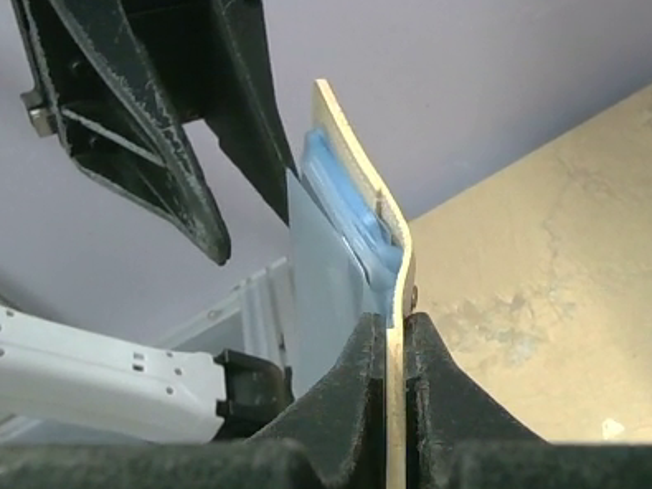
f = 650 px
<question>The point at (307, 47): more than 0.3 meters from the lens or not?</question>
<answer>Yes</answer>
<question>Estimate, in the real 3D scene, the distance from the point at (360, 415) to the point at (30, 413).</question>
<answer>I get 41.4 centimeters.</answer>
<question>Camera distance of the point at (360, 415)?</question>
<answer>8.7 centimeters from the camera.</answer>
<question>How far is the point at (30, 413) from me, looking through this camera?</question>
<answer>Somewhere near 44.1 centimeters.</answer>
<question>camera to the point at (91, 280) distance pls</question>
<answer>It's 77.9 centimeters away.</answer>
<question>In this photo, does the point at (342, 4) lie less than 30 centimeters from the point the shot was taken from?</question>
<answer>No</answer>
